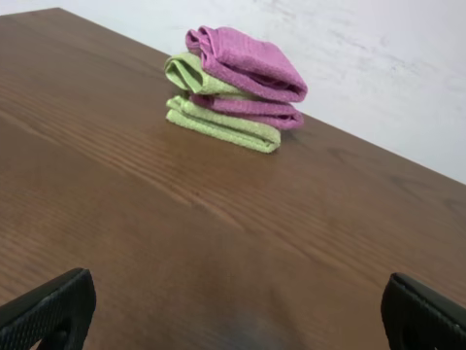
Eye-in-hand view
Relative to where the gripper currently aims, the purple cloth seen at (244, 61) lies 1.0 centimeters to the right and 2.7 centimeters up.
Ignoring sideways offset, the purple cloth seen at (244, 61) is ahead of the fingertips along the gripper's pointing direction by 33.6 centimeters.
